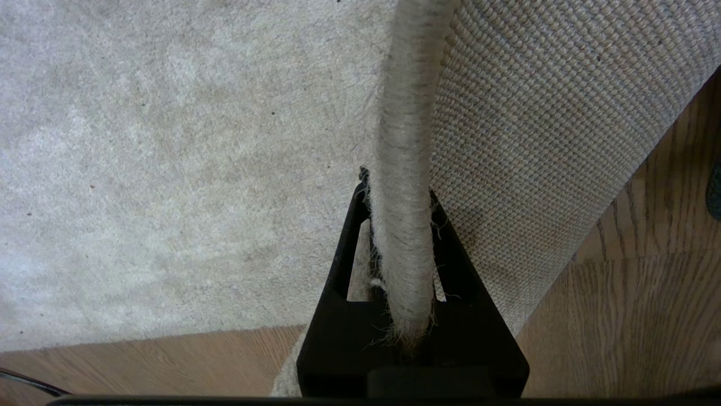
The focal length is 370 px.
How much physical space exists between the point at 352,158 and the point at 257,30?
11.3 centimetres

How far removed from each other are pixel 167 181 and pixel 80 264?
0.191 meters

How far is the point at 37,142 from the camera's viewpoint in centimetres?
32.2

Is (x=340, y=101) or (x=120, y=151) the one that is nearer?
(x=340, y=101)

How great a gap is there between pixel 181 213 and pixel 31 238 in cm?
20.1

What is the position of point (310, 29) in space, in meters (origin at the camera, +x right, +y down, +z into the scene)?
(-0.034, -0.118, 0.241)

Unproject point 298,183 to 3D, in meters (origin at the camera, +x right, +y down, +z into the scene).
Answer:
(-0.054, -0.020, 0.313)

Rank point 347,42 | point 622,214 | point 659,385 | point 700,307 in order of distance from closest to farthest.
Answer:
point 347,42, point 622,214, point 700,307, point 659,385

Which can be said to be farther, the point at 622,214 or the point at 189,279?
the point at 189,279

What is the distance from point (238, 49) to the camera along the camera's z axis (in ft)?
0.834

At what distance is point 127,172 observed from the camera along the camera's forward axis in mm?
329

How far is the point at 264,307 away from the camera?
0.417m

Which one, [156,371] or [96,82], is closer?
[96,82]

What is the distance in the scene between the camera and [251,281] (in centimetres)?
39.3

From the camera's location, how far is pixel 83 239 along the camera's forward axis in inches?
15.35

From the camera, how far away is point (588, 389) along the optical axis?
441mm

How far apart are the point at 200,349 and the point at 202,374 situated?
2.74 inches

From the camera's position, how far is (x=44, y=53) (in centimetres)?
27.2

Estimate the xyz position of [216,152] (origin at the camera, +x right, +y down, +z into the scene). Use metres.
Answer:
(-0.122, -0.046, 0.305)

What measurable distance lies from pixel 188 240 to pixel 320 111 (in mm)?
203

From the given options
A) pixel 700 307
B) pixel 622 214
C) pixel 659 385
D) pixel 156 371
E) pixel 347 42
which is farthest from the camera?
pixel 156 371

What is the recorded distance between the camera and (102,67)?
0.895 feet

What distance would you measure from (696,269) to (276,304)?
40.7 centimetres
